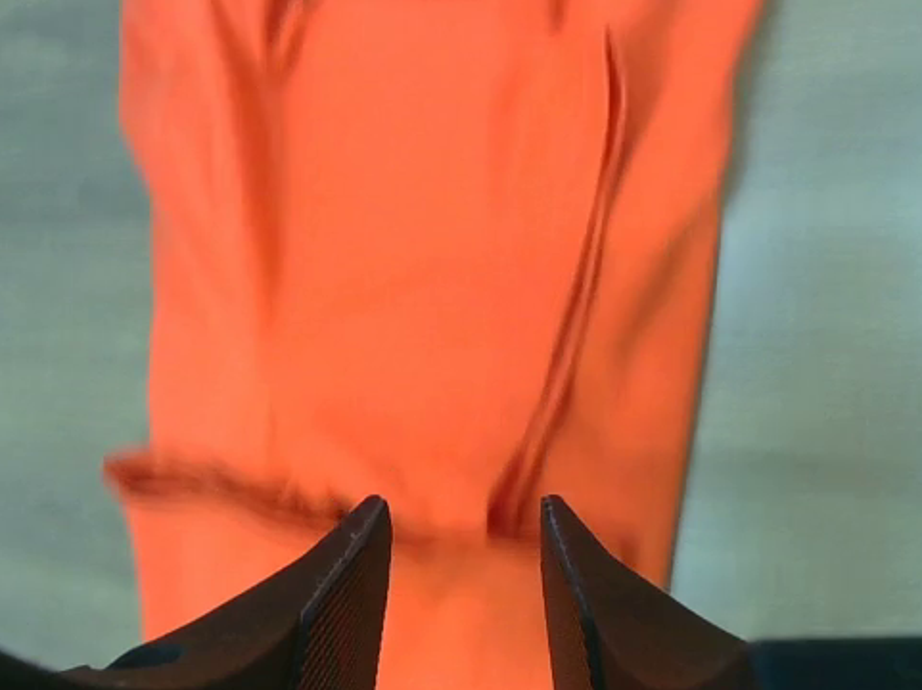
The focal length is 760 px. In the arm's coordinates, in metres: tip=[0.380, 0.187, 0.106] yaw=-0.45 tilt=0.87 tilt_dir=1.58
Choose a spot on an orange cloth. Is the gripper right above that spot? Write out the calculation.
Orange cloth: pixel (434, 169)
Spot straight below the gripper: (604, 451)
Gap right in the image: about -0.052 m
Gap up in the image: about 0.085 m
Image right, in the arm's axes = (cos(yaw), sin(yaw)) = (cos(-0.45), sin(-0.45)) = (0.900, -0.435)
Image up, in the arm's axes = (-sin(yaw), cos(yaw)) = (0.435, 0.900)
Move = gap right * image right + gap up * image up = -0.052 * (0.900, -0.435) + 0.085 * (0.435, 0.900) = (-0.010, 0.099) m
Target = tip + move = (0.380, 0.187) + (-0.010, 0.099) = (0.370, 0.286) m
Distance to move = sqrt((-0.010)^2 + 0.099^2) = 0.100 m
Lined up (within 0.02 m)? 0.100 >= 0.02, so no
